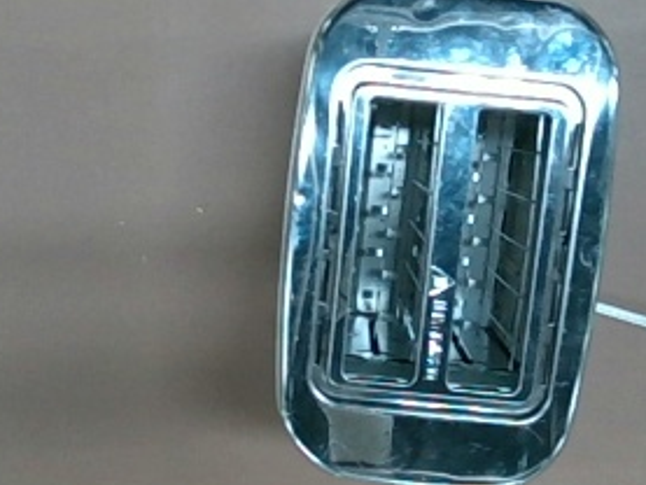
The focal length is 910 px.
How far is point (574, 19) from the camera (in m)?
0.42
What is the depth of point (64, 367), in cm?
62.4
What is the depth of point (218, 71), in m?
0.59
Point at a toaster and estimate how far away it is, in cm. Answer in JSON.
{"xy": [446, 259], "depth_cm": 43.4}
